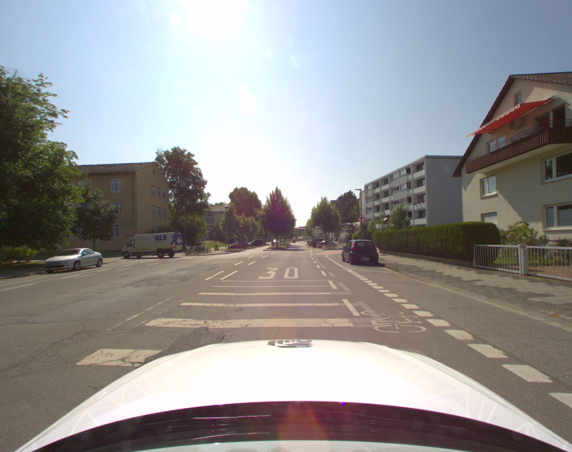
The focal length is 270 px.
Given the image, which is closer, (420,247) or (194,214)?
(420,247)

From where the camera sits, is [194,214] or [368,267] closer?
[368,267]

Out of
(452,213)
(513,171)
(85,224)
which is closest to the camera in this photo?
(513,171)

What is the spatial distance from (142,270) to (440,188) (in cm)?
4511

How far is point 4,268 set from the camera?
18816 mm

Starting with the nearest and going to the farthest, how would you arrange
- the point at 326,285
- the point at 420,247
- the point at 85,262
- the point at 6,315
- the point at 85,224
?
1. the point at 6,315
2. the point at 326,285
3. the point at 420,247
4. the point at 85,262
5. the point at 85,224

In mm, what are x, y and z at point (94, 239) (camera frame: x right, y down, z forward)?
(-24978, 1761, 35231)

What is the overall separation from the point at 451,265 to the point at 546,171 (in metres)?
12.0

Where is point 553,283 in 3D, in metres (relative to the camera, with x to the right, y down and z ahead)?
(7.59, 1.61, 7.61)

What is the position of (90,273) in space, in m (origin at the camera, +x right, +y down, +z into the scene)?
(-10.90, 2.61, 15.01)

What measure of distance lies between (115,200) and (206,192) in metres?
18.0

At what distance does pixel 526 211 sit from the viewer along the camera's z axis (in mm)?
17578

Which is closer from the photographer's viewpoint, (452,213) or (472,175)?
(472,175)

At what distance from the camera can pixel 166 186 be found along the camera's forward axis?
53226 millimetres

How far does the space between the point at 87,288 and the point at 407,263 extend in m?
14.6

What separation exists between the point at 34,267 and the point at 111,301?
1794 cm

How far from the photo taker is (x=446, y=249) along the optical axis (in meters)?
13.4

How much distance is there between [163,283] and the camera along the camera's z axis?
972 cm

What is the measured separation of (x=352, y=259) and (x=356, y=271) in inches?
125

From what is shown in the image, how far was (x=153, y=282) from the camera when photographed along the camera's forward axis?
10.2 m

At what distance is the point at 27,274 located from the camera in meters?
14.8

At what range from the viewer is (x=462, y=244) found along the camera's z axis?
12.0 meters

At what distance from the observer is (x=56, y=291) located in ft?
29.2
